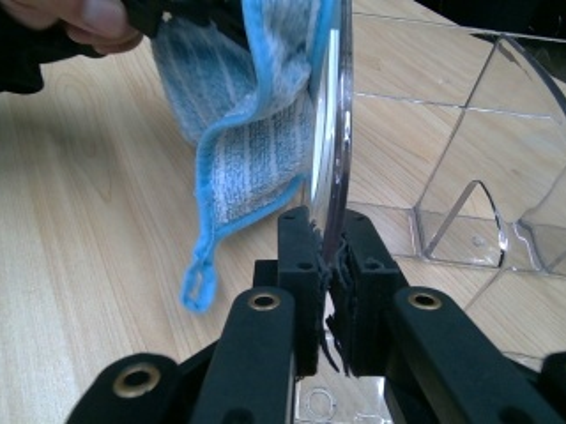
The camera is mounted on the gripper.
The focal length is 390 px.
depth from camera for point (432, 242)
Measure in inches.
10.0 in
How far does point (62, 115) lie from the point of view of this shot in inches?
12.1 in
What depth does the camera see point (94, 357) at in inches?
7.3 in
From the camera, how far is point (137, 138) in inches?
11.7 in
